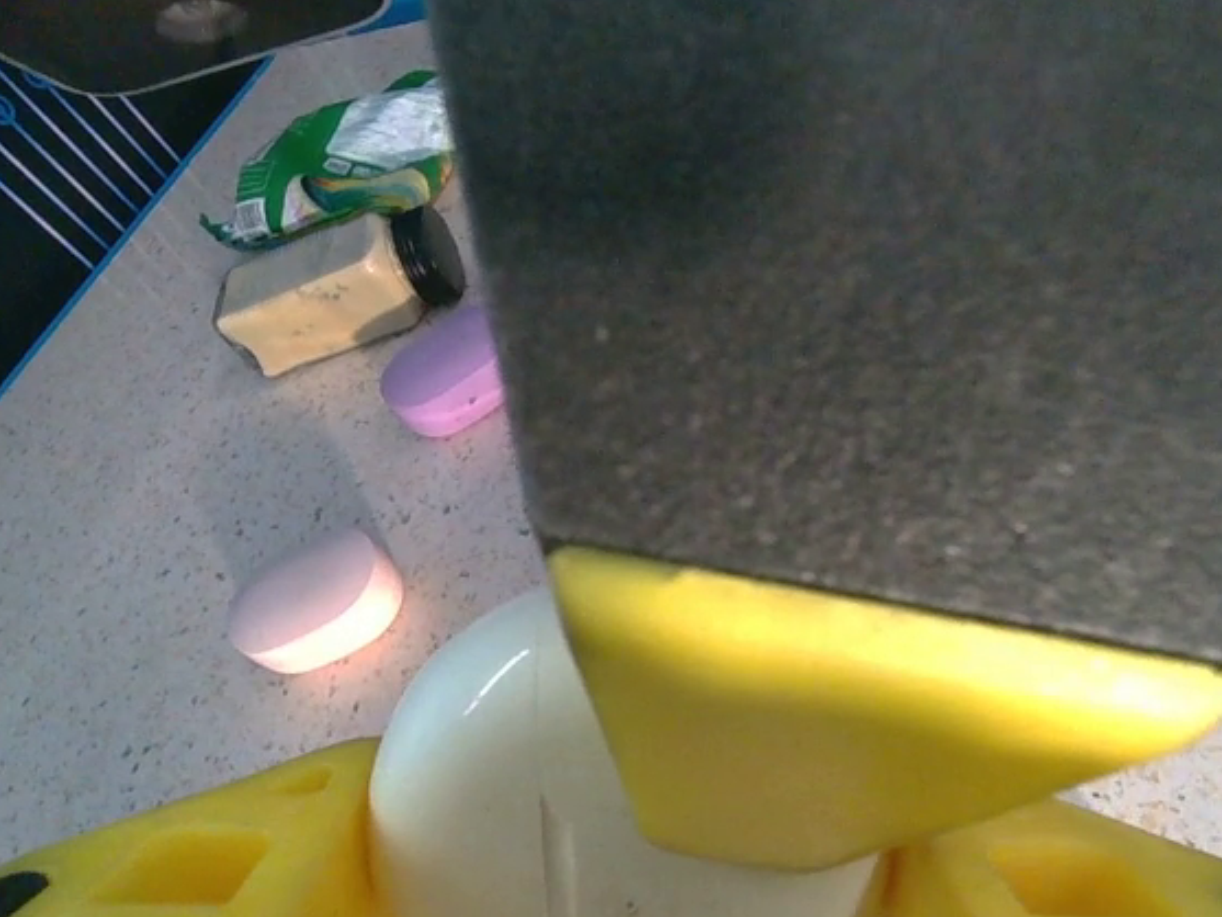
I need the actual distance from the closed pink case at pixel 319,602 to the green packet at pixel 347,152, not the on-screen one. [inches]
approx. 10.7 in
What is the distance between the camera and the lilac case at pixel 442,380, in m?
approx. 0.326 m
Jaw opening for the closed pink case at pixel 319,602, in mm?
approx. 40 mm
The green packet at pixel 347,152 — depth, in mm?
approx. 446 mm
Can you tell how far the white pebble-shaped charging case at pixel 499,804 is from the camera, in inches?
approx. 2.7 in
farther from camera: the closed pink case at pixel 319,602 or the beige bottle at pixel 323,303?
the beige bottle
